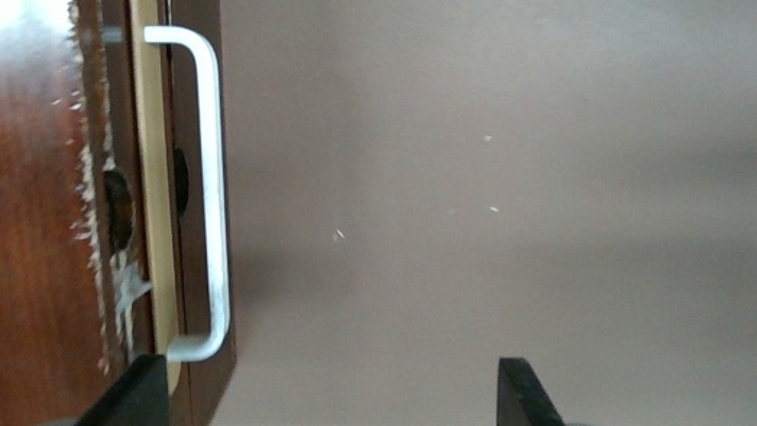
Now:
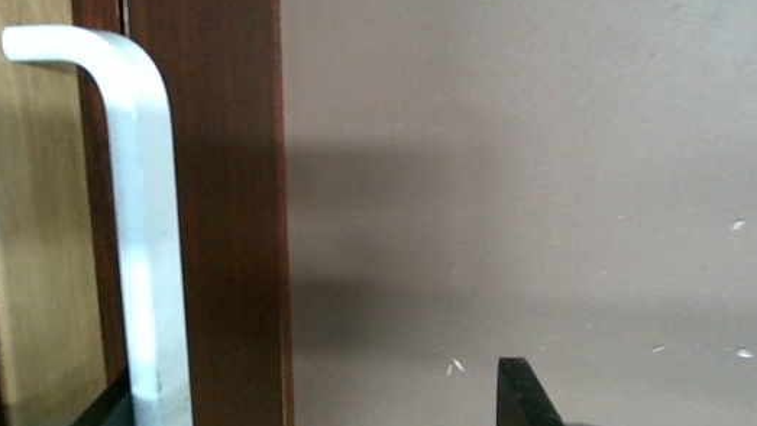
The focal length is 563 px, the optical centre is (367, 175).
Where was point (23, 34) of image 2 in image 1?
[152, 29]
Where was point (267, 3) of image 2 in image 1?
[215, 8]
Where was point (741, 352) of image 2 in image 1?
[494, 213]
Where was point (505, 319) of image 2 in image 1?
[368, 205]
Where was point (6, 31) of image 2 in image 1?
[145, 28]
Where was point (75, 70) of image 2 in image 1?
[161, 48]
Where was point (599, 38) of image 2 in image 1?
[416, 37]
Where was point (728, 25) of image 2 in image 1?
[481, 32]
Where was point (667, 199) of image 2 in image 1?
[454, 128]
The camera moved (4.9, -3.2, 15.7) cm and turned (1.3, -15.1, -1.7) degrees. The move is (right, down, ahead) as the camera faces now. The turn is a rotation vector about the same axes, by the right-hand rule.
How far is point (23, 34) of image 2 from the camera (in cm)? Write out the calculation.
Same point in image 1: (152, 29)
Lens distortion: small
Corrected for the turn = (152, 29) rotated by (-1.3, 15.1, 1.7) degrees = (314, 47)
Disparity in x = 314 − 23 = 291 px
Pixels from centre = 314 − 367 = -53 px
Depth = (focal length × move right − pixels from centre × move ahead) ÷ disparity = (563 × 4.9 − (-53) × 15.7) ÷ 291 = (2758.7 − (-832.1)) ÷ 291 = 3590.8 ÷ 291 = 12.3 cm
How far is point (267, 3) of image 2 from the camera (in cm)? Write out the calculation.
Same point in image 1: (215, 8)
Lens distortion: small
Corrected for the turn = (215, 8) rotated by (-1.3, 15.1, 1.7) degrees = (372, 25)
Disparity in x = 372 − 267 = 105 px
Pixels from centre = 372 − 367 = 5 px
Depth = (focal length × move right − pixels from centre × move ahead) ÷ disparity = (563 × 4.9 − 5 × 15.7) ÷ 105 = (2758.7 − 78.5) ÷ 105 = 2680.2 ÷ 105 = 25.5 cm
